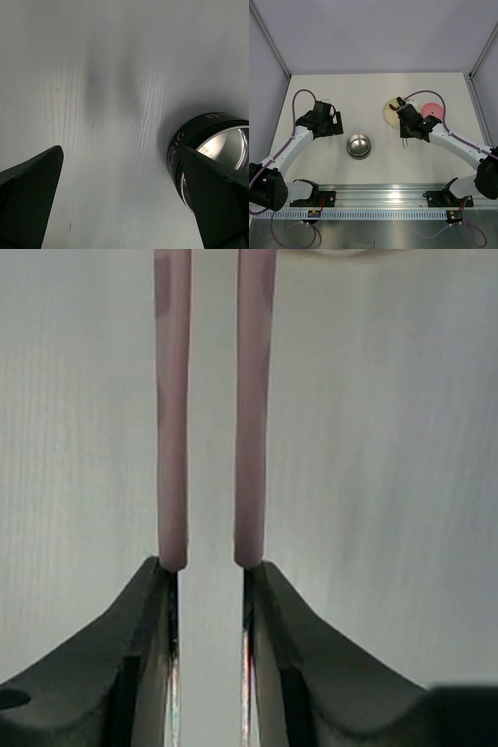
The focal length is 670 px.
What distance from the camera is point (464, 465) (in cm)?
25.6

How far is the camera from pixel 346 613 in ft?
0.89

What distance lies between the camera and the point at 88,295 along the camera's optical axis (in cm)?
24.6

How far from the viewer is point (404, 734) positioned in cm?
4.3

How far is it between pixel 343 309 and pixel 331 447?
52 millimetres

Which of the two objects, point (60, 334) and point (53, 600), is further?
point (53, 600)

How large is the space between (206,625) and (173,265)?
17.9cm

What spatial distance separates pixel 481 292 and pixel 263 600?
0.17m

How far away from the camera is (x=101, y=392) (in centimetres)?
25.4

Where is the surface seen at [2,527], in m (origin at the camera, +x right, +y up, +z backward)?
(-0.102, -0.012, -0.269)

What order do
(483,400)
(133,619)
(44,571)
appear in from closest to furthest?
(133,619)
(483,400)
(44,571)

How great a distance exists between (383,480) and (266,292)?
141 mm

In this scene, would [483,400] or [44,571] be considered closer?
[483,400]

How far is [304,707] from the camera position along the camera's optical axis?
3.01 inches

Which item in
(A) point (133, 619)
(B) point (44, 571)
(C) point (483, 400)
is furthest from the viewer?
(B) point (44, 571)

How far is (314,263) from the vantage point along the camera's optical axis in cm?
24.0

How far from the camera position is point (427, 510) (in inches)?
10.25

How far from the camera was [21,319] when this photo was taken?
249 mm

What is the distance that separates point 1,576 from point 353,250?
18.8cm

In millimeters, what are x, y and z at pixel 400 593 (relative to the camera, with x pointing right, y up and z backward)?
(60, -38, -269)

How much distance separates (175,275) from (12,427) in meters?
0.15

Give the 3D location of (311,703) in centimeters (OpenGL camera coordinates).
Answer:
(0.7, -2.3, -7.4)

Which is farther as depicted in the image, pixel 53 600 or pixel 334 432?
pixel 53 600
